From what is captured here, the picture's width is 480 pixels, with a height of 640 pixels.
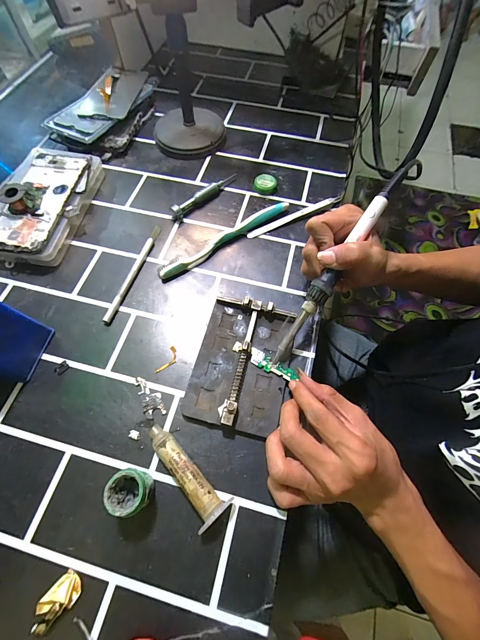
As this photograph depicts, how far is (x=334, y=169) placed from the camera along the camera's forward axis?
0.426 metres

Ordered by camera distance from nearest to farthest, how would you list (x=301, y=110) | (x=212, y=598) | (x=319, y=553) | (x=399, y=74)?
(x=212, y=598) → (x=319, y=553) → (x=301, y=110) → (x=399, y=74)

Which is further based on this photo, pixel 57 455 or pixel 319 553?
pixel 319 553

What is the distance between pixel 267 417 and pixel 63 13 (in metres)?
0.410

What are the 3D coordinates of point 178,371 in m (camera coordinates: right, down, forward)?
(-0.061, 0.051, 0.285)

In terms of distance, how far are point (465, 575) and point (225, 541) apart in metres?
0.201

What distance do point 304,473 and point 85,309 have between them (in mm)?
270

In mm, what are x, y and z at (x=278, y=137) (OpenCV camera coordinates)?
(61, -288, 457)

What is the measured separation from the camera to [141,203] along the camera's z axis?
387 mm

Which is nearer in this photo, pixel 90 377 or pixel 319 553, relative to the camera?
pixel 90 377

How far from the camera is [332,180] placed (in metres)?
0.416

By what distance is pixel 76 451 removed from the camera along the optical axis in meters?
0.253

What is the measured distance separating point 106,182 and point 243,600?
0.481 meters

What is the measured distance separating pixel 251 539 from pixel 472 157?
7.464 ft

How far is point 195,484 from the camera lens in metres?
0.226

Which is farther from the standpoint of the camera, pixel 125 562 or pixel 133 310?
pixel 133 310

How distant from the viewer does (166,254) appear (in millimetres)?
349

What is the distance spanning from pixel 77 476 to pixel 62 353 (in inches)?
4.66

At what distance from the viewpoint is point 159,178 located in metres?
0.410

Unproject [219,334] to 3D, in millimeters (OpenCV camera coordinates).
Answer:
(-21, 15, 296)

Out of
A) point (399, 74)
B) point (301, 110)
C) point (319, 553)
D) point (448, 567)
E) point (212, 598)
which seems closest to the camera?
point (212, 598)

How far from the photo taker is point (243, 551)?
224 mm

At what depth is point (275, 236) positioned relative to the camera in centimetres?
36.5
